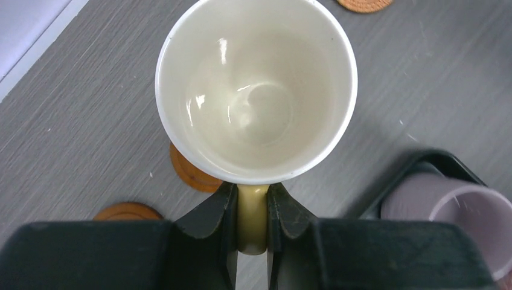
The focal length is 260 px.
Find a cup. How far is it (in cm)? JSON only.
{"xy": [256, 80], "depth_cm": 13.8}
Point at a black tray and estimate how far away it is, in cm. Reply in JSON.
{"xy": [434, 161], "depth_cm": 32.5}
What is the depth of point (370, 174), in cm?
33.3
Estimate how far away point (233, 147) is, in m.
0.12
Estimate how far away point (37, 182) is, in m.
0.34
